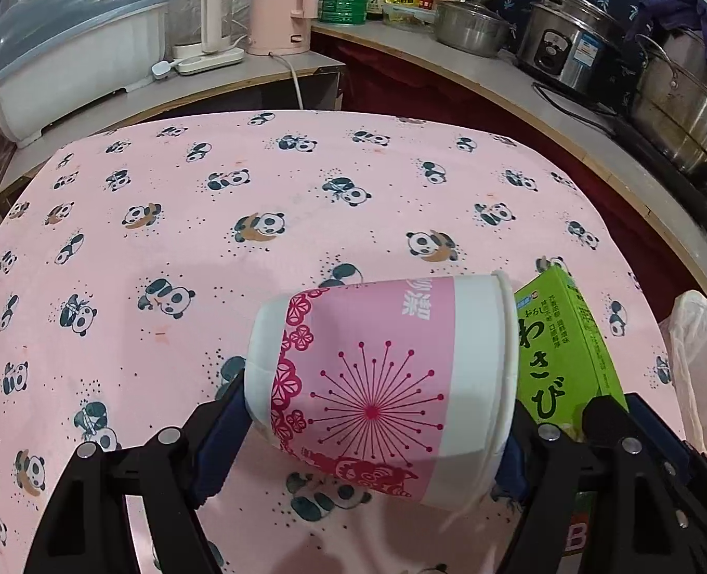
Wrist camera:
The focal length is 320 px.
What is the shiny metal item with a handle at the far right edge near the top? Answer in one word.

Pot

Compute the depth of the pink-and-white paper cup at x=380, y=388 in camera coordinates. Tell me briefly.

I'd say 8.8 cm.

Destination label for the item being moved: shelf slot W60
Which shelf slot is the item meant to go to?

Slot W60

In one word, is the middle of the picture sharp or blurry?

Sharp

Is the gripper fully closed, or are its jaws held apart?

Held apart, around an object

